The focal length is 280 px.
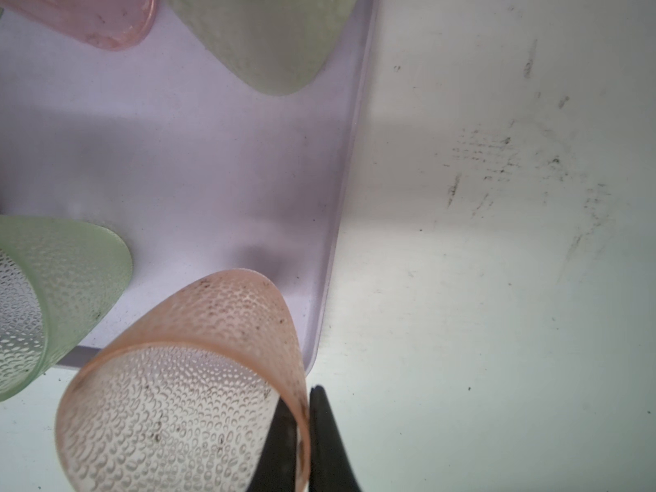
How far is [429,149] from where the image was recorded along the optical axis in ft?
0.599

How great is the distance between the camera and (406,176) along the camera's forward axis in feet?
0.604

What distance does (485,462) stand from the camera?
9.37 inches

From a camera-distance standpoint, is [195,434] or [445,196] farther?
[445,196]

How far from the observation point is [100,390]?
0.080 meters

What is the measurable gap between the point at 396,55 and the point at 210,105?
0.114 meters

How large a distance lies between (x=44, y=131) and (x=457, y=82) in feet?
0.821

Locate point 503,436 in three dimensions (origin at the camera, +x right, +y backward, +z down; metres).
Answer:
(0.137, -0.234, 0.140)

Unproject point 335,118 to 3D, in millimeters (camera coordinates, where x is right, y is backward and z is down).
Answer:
(4, -168, -73)

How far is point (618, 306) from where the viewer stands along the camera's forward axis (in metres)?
0.222

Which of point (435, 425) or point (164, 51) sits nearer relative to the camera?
point (164, 51)

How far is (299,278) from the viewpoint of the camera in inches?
7.26

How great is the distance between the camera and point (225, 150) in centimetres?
16.2

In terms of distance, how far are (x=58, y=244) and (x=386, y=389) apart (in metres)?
0.218

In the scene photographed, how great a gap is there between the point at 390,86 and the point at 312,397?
0.541 ft

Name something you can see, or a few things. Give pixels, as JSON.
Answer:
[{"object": "dimpled pink glass", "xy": [183, 383]}]

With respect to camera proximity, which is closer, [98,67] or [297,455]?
[297,455]

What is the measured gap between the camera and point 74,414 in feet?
0.240
